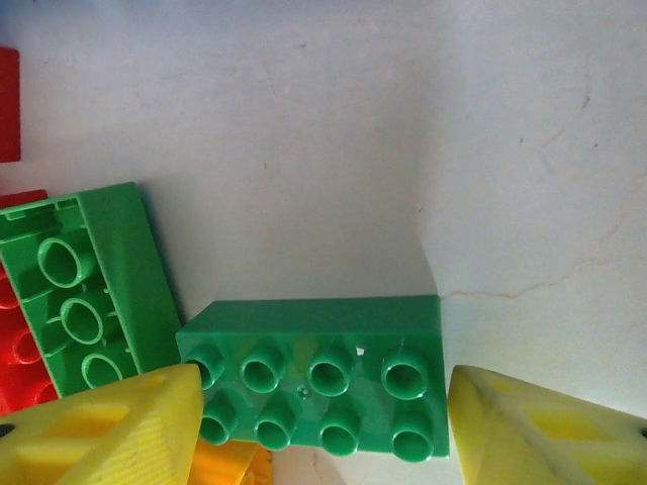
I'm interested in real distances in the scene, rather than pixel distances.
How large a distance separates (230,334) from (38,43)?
0.094 m

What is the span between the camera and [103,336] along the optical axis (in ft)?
0.332

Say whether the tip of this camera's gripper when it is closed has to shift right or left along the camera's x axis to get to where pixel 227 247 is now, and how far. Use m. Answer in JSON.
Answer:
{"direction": "left", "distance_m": 0.027}

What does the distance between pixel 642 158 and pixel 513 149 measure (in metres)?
0.024

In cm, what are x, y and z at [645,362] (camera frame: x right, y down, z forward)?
(7.3, 2.7, 8.9)

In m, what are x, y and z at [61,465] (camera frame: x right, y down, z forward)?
(-0.039, 0.034, 0.060)

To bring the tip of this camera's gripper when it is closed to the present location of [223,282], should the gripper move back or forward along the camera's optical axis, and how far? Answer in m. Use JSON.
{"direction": "forward", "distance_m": 0.018}

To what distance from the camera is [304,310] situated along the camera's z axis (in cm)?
10.1

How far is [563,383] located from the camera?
3.76 inches

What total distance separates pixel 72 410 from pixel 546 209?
101 mm

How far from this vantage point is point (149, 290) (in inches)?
4.11

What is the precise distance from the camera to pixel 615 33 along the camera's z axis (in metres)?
0.074

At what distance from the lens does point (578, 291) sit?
8.9 cm

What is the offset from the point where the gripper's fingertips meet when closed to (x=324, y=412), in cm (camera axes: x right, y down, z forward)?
(-0.1, 0.8, 0.2)

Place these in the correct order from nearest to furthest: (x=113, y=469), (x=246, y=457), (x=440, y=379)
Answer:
(x=113, y=469) < (x=440, y=379) < (x=246, y=457)

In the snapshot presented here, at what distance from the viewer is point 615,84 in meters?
0.076

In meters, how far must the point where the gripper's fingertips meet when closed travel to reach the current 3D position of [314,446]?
0.019

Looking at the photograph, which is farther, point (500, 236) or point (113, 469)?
point (500, 236)

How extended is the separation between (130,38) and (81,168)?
0.040 metres

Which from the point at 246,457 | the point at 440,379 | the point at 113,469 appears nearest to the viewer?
the point at 113,469

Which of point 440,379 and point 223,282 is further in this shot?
point 223,282

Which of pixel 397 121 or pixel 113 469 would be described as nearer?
pixel 113 469

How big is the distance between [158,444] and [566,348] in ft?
0.297

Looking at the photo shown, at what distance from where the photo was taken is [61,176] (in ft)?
0.381

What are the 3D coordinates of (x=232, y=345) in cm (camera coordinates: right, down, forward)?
(-2.2, 2.5, 9.7)

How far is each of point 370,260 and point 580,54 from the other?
6.0cm

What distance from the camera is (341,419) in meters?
0.092
